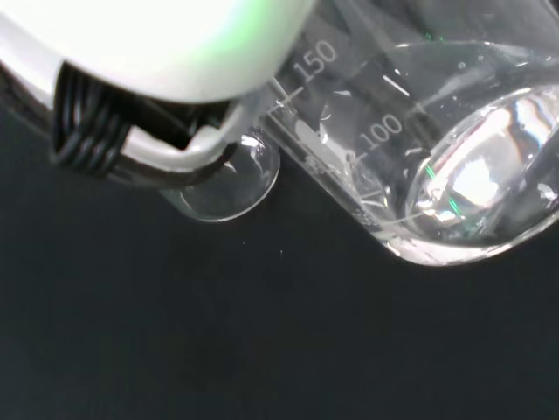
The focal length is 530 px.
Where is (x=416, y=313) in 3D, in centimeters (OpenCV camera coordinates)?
(5.5, 4.3, 22.2)

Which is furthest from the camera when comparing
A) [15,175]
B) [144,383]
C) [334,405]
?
[15,175]

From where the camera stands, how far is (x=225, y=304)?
0.248m

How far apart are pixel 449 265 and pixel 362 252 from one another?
0.123 feet

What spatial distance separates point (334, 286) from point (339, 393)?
0.147ft

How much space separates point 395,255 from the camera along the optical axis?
235 mm

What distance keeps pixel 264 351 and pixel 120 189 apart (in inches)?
4.98

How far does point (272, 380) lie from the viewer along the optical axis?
226 mm

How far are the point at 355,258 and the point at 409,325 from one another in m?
0.038

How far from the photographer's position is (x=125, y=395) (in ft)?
0.793

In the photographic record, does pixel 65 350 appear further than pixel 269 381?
Yes

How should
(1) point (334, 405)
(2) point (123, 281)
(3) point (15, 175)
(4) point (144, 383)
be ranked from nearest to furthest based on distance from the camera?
1. (1) point (334, 405)
2. (4) point (144, 383)
3. (2) point (123, 281)
4. (3) point (15, 175)

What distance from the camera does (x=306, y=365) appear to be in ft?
0.739

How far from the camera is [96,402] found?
0.801 feet

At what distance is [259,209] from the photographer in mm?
265

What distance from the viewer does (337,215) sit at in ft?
0.823

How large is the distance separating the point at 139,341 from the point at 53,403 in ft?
0.158

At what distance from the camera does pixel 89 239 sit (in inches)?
11.28

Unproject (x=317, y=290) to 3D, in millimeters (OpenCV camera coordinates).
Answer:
(16, 36, 238)

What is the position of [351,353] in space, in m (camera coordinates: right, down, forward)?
(0.029, 0.059, 0.222)

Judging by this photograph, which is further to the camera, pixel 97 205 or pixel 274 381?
pixel 97 205

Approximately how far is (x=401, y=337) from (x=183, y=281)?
0.106 metres

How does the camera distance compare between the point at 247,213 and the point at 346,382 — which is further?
the point at 247,213
